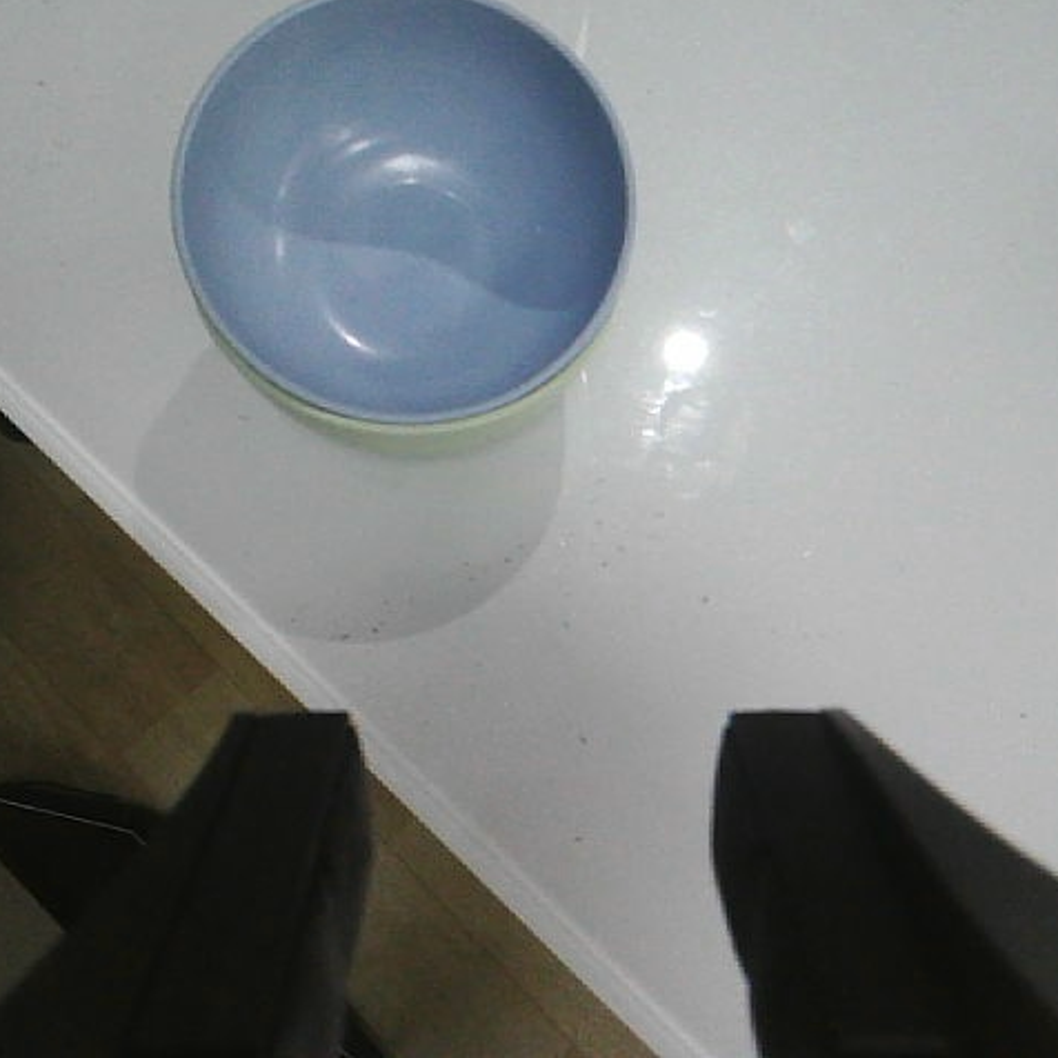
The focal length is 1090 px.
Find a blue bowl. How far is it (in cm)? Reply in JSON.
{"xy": [401, 190], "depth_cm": 37.6}
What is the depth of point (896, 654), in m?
0.350
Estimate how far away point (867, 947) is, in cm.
8.1
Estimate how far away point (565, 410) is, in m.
0.379
